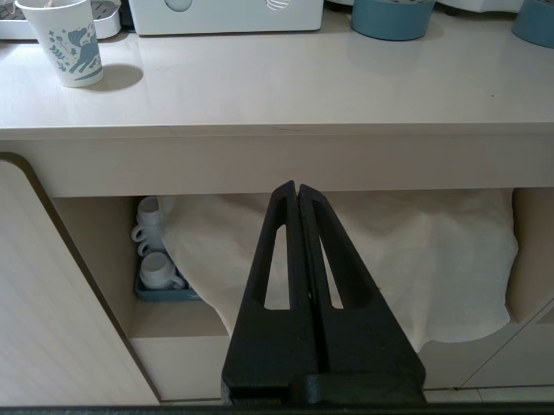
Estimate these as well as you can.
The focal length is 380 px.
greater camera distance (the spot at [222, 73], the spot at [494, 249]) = spot at [494, 249]
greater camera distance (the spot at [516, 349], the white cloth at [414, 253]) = spot at [516, 349]
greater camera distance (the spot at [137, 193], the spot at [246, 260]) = spot at [246, 260]
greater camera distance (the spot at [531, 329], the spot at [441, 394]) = spot at [441, 394]
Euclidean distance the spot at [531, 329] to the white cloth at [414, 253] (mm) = 344
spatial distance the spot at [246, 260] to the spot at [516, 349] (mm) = 666
